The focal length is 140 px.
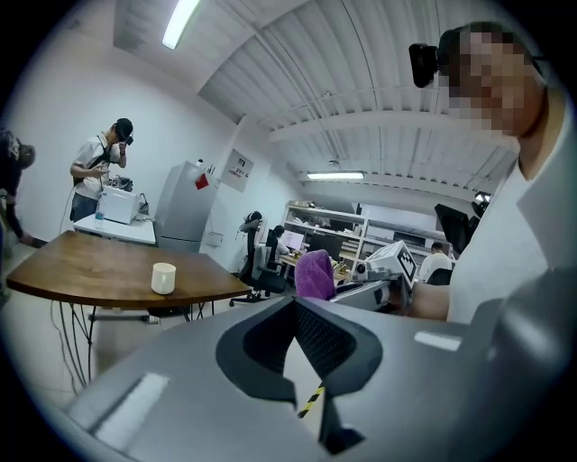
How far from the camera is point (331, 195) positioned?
3916 millimetres

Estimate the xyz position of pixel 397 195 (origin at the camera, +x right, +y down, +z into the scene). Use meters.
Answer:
(2.749, -0.909, 2.967)

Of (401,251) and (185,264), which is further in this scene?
(185,264)

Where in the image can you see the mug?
[163,278]

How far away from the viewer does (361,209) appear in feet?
11.69

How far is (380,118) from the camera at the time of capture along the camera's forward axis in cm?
136.0

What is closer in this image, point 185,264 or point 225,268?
point 185,264

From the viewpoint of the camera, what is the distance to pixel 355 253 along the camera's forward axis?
8.670 ft

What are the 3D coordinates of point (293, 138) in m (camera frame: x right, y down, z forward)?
(0.047, -1.958, 2.585)

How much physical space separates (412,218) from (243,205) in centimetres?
401.3

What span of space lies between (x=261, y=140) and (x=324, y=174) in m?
1.53

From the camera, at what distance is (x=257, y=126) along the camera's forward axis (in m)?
2.35

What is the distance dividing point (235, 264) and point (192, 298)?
2.37 m

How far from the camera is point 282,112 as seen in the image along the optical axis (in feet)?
6.41

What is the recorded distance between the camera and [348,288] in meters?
0.22

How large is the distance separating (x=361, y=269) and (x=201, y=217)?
1.90m

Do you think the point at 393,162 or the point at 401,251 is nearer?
the point at 401,251

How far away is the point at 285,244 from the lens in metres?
3.21
